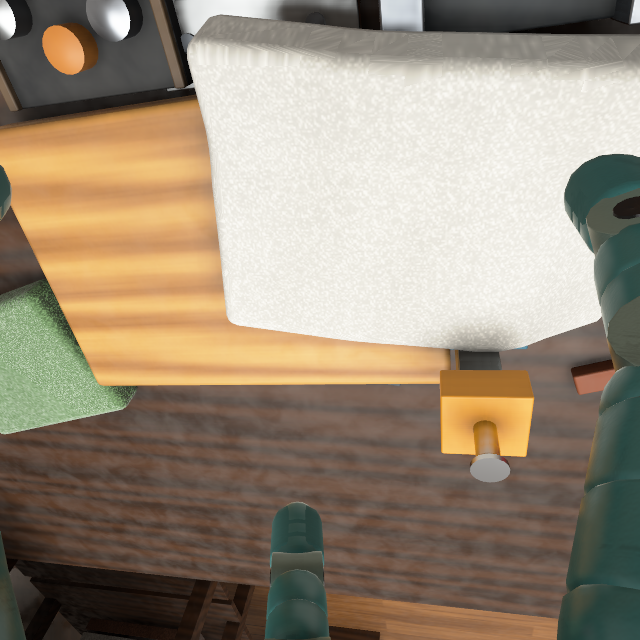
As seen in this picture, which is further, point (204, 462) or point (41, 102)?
point (204, 462)

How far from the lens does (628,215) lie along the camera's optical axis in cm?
9.1

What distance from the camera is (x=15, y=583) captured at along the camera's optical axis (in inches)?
86.25

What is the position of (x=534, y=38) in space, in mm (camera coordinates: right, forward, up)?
(128, 294, 168)

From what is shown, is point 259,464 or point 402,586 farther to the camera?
point 402,586

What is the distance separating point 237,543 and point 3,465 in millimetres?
458

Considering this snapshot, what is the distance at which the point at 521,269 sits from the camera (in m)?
0.377

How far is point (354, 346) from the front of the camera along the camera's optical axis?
49.9 centimetres

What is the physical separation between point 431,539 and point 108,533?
64.7 centimetres

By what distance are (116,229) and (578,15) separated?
41.3 cm

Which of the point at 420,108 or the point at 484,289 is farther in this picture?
the point at 484,289

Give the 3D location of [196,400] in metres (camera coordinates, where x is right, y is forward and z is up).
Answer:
(-0.178, 0.708, -0.116)

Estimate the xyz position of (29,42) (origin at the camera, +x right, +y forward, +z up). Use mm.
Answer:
(-252, 426, 241)

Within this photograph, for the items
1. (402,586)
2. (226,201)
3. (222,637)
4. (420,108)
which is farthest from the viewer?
(222,637)

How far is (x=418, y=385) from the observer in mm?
617

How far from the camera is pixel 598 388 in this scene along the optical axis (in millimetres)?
549

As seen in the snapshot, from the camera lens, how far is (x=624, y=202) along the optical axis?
3.72 inches

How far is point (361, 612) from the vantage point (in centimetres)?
272.5

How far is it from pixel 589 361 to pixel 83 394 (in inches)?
25.00

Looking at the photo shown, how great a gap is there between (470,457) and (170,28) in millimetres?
607

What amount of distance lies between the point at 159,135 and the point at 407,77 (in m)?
0.229

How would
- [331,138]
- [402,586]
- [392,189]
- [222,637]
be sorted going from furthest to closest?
[222,637] → [402,586] → [392,189] → [331,138]

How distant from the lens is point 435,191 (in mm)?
350
